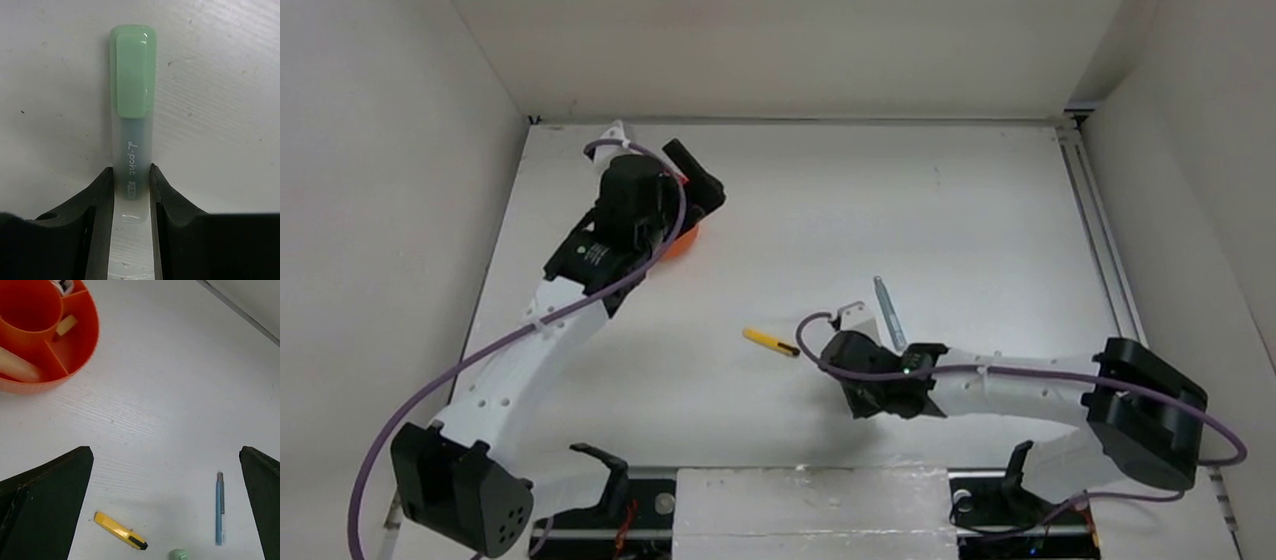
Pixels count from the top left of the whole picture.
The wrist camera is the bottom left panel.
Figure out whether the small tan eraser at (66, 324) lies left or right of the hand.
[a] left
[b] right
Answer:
a
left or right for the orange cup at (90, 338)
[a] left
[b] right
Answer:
a
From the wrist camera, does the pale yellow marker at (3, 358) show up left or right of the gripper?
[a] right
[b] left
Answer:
b
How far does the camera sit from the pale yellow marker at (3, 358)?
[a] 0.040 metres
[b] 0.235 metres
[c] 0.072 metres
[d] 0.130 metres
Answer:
b
